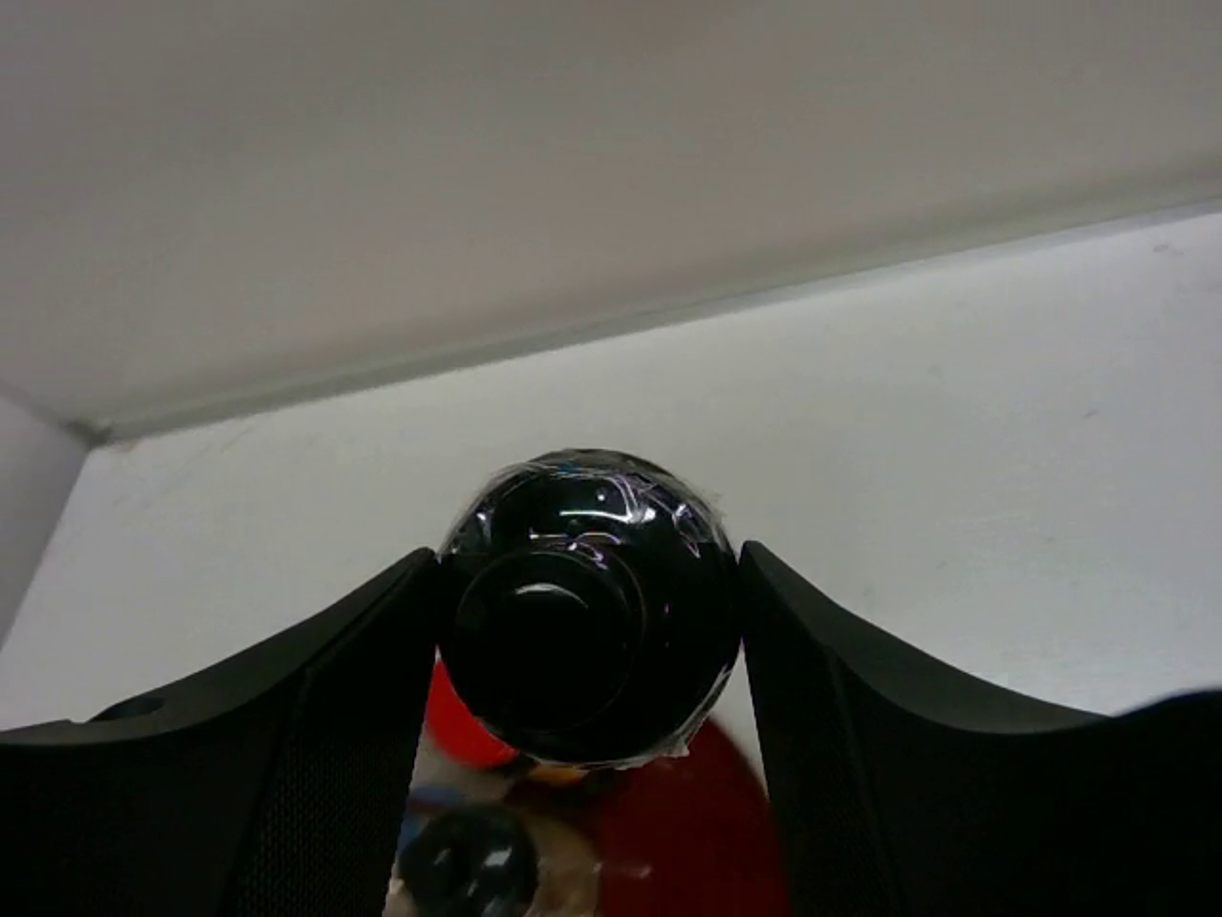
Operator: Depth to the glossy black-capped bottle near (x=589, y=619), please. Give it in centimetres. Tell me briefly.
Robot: The glossy black-capped bottle near (x=589, y=619) is at a depth of 11.3 cm.
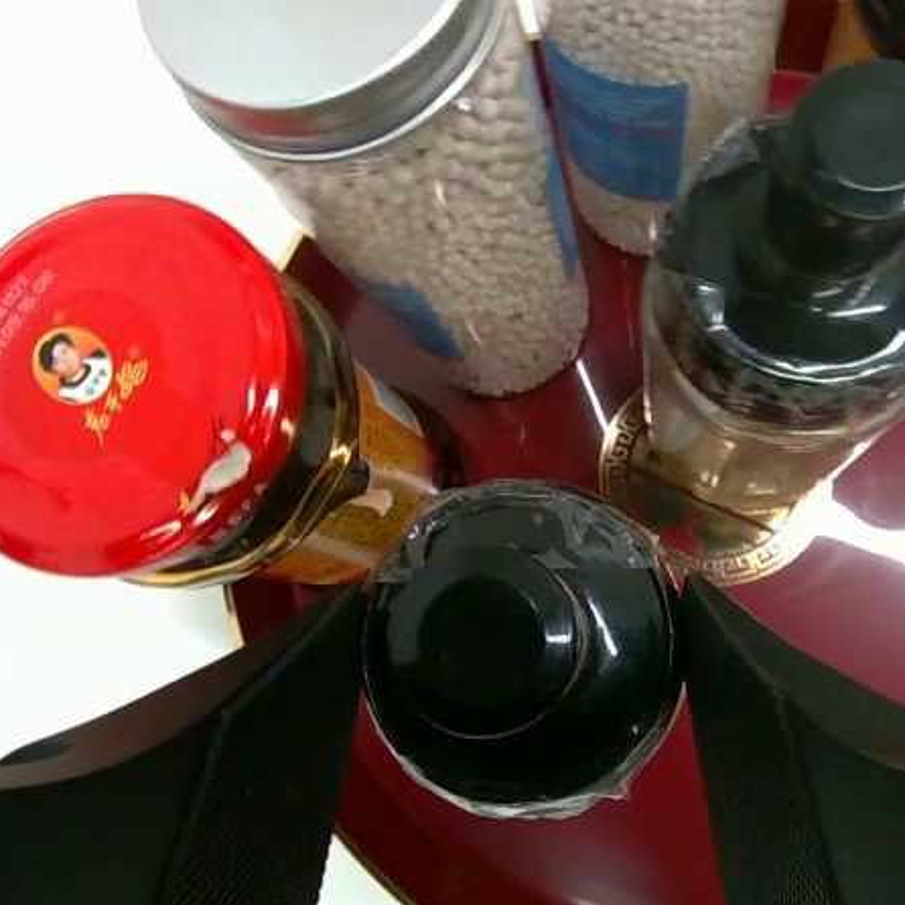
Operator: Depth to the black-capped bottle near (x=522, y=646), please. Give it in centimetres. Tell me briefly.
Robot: The black-capped bottle near (x=522, y=646) is at a depth of 11.1 cm.
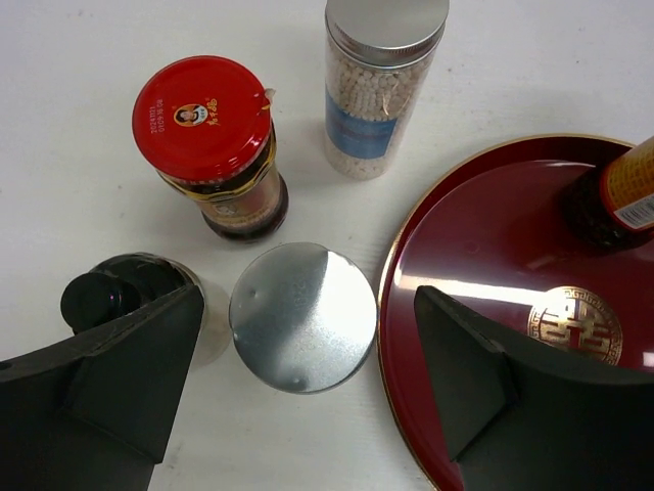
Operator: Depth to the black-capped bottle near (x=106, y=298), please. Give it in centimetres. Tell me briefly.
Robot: The black-capped bottle near (x=106, y=298) is at a depth of 16.4 cm.
